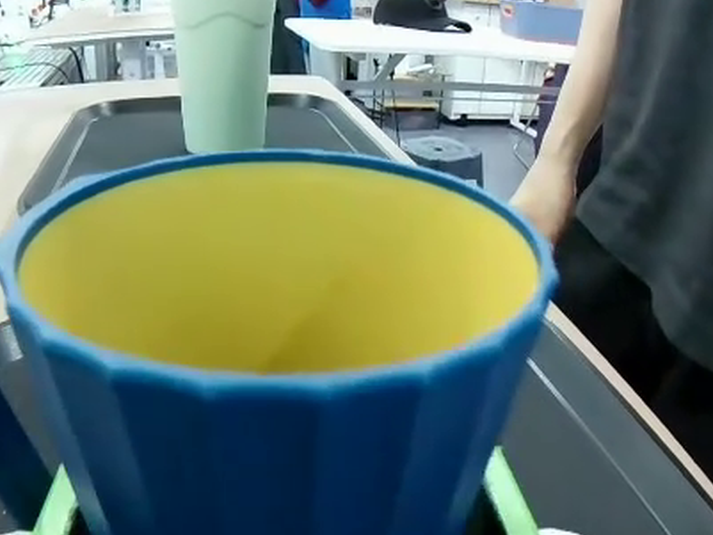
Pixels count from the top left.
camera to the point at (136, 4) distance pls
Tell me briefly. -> About 1881 millimeters.
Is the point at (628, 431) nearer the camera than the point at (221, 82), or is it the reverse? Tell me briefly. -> The point at (628, 431), by the look of it.
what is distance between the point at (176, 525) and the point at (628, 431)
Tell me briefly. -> Approximately 198 millimeters.
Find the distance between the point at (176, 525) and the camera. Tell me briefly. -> About 75 millimeters.
